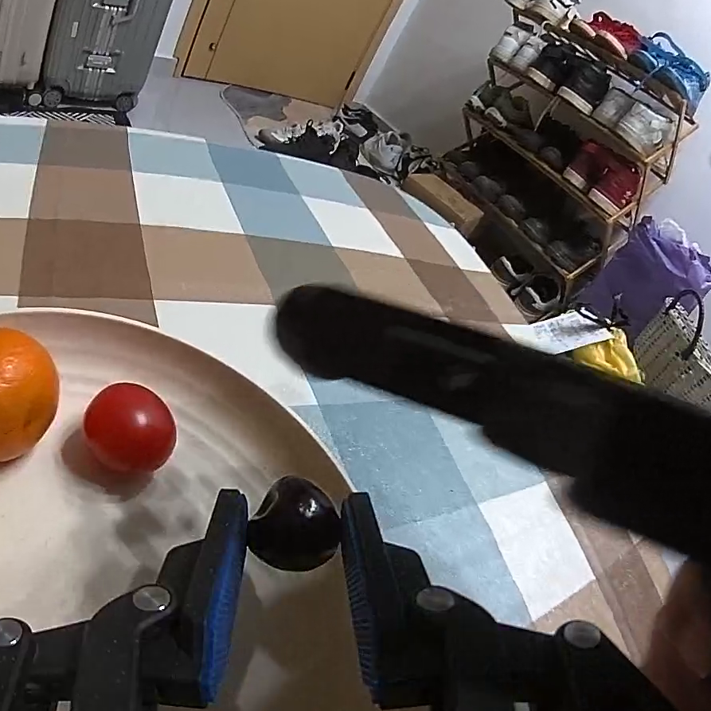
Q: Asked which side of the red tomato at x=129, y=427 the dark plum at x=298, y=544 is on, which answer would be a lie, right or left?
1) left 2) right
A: 1) left
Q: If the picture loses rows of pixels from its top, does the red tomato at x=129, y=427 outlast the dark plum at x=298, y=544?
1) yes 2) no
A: 2) no
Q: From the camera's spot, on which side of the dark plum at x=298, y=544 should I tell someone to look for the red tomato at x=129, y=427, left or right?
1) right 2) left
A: 2) left
